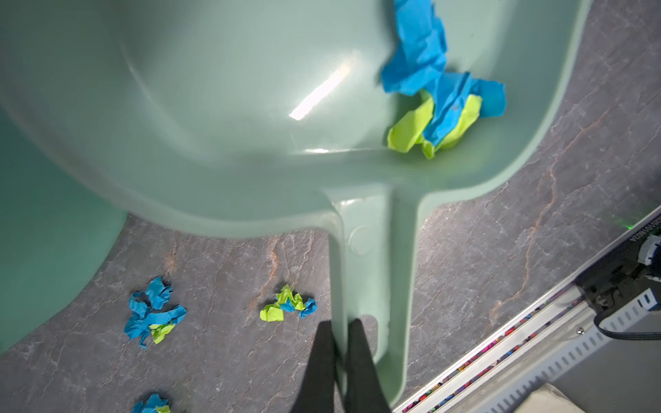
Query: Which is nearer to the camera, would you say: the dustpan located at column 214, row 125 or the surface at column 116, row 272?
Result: The dustpan located at column 214, row 125.
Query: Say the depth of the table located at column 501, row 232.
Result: 27.5 centimeters.
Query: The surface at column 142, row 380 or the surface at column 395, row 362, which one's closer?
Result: The surface at column 395, row 362.
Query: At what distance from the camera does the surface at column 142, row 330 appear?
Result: 27.1 centimeters.
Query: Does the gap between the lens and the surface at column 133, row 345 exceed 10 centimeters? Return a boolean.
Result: True
